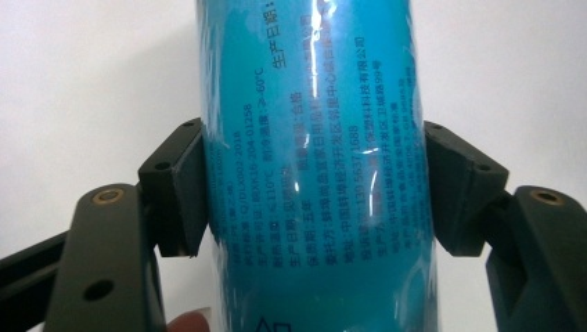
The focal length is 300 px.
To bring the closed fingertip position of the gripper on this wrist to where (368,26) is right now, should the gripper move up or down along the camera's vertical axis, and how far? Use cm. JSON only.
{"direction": "up", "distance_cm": 2.9}

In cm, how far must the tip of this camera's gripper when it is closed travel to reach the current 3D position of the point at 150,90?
13.8

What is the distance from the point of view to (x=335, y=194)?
0.069 m

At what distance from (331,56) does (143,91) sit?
164 millimetres

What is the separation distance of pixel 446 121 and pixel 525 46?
0.355 feet

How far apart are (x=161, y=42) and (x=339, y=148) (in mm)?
183

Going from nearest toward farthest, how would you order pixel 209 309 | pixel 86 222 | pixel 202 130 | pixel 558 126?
1. pixel 86 222
2. pixel 202 130
3. pixel 209 309
4. pixel 558 126

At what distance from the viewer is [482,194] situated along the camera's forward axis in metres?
0.078

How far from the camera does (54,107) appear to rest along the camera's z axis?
0.182 meters

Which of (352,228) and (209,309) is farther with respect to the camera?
(209,309)

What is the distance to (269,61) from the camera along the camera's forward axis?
0.232 ft

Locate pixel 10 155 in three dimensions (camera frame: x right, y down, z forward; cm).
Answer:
(-16.5, -0.6, 17.4)

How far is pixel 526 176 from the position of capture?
0.234 meters

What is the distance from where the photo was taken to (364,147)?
71 mm

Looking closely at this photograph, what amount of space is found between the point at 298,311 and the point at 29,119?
0.666ft

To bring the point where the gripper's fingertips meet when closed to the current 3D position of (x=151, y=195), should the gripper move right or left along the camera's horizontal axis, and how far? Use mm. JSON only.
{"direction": "left", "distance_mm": 41}

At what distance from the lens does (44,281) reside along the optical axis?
0.065 metres

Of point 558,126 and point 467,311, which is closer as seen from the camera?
point 467,311

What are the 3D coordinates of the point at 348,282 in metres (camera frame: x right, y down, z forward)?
(0.012, 0.027, 0.069)

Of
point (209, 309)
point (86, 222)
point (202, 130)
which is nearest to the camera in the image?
point (86, 222)

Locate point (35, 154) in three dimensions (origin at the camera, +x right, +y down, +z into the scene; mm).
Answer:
(-153, -7, 176)

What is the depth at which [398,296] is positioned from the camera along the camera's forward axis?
7.1 centimetres

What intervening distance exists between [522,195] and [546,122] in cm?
23.4

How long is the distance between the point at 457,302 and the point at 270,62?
217 millimetres

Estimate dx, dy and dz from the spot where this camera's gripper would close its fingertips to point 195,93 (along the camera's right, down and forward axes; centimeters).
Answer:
(-7.0, -4.4, 9.2)

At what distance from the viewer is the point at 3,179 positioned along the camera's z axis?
0.562ft

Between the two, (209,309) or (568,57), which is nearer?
(209,309)
